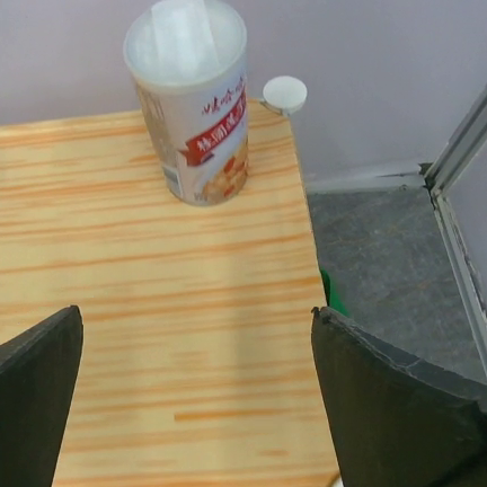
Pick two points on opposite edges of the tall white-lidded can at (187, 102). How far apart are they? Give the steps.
Actual size ≈ 6.1 cm
Endpoints: (140, 104), (246, 101)
Size in pixels = √((246 - 140)² + (104 - 101)²) = 106 px
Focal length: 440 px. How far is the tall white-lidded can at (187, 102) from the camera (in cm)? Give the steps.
Distance from the camera = focal length · actual size / size in pixels = 440 · 6.1 / 106 = 25.3 cm
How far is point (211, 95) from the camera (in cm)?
22.8
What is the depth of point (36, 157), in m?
0.361
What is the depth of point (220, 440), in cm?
25.7
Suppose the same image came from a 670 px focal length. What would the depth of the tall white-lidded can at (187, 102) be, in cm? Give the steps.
Distance from the camera = focal length · actual size / size in pixels = 670 · 6.1 / 106 = 38.6 cm
